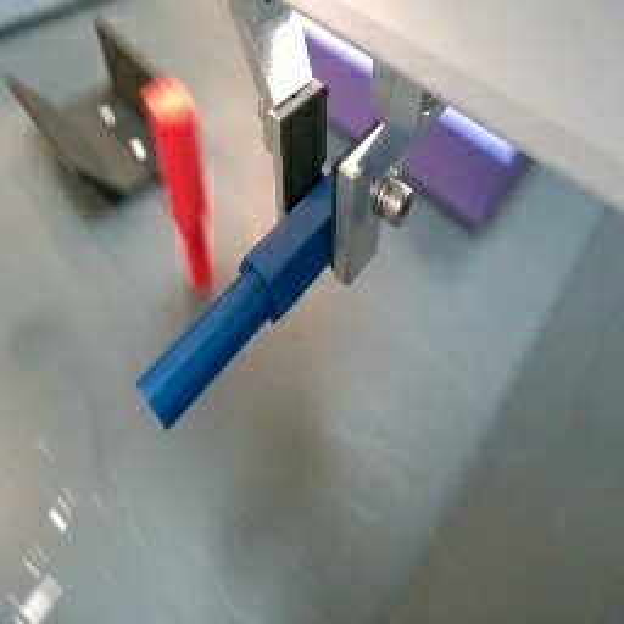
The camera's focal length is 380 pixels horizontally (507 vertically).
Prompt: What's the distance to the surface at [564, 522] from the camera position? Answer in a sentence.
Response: In this image, the depth of the surface at [564, 522] is roughly 16.7 cm.

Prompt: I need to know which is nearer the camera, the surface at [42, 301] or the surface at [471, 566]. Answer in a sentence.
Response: Checking the surface at [42, 301] against the surface at [471, 566], the one with less depth is the surface at [471, 566].

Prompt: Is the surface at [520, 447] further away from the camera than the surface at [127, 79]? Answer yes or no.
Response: No

